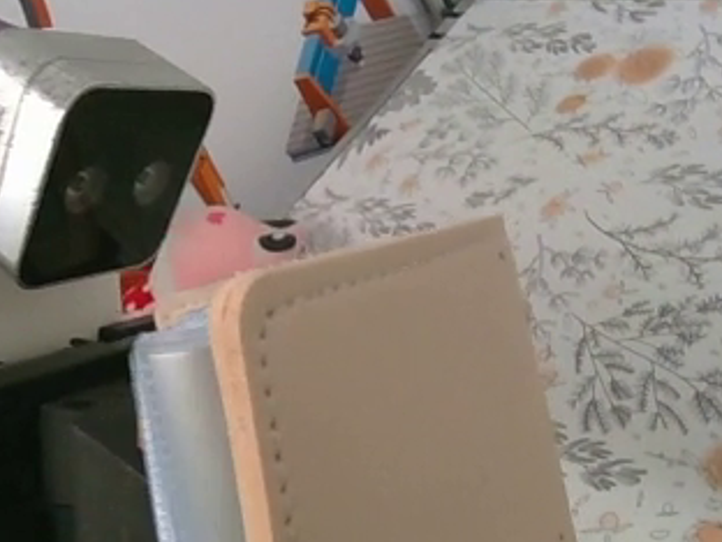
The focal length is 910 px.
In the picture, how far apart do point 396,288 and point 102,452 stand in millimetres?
77

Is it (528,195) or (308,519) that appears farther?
(528,195)

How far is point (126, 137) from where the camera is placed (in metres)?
0.172

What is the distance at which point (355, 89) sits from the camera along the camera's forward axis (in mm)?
907

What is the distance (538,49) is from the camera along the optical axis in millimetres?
750

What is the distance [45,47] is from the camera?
0.538ft

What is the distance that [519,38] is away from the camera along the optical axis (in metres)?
0.778

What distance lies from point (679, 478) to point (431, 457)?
1.197ft

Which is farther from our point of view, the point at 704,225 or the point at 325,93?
the point at 325,93

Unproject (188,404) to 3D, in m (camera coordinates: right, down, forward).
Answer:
(-0.019, 0.015, 0.100)

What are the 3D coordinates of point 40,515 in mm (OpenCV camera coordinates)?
(-64, 49, 176)

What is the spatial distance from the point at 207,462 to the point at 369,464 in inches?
0.72

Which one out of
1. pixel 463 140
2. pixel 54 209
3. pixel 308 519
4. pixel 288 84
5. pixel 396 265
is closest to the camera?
pixel 308 519

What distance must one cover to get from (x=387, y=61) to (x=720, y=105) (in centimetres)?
39.8

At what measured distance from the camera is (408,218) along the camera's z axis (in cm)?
69.0

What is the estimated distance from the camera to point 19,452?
0.560 ft

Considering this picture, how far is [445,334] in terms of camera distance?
0.393 ft

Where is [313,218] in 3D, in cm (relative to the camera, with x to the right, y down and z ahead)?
(-3.9, -4.2, 75.5)

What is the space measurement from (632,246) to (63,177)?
45.0cm

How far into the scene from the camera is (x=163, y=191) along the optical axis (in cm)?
19.0

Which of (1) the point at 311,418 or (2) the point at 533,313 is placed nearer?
(1) the point at 311,418

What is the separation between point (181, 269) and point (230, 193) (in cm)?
20.7

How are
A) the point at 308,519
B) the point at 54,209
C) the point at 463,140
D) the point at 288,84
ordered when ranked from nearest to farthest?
the point at 308,519
the point at 54,209
the point at 463,140
the point at 288,84
